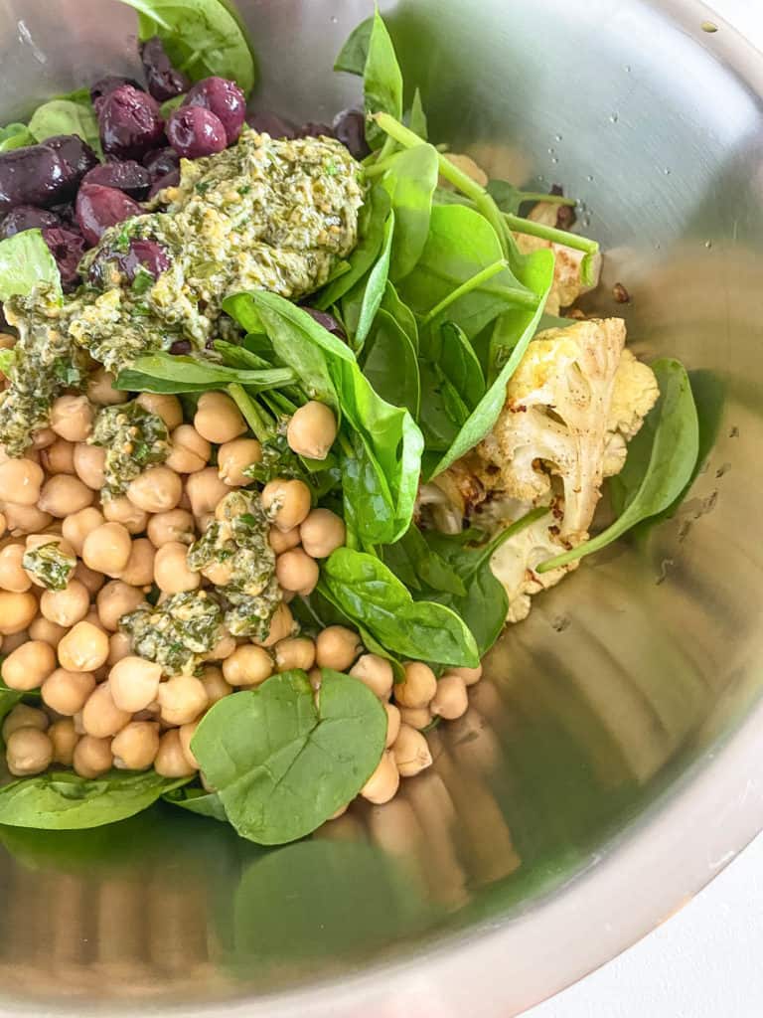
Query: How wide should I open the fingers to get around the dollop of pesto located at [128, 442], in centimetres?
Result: About 1.6 cm.
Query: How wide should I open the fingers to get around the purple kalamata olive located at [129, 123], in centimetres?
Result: About 1.6 cm.
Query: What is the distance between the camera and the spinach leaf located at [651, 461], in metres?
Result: About 0.283 m.
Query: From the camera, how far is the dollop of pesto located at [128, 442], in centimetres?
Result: About 27.6 cm.
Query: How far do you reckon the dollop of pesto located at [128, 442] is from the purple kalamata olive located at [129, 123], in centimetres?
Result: About 7.3 cm.
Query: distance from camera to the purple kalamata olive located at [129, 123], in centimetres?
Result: About 29.4 cm.
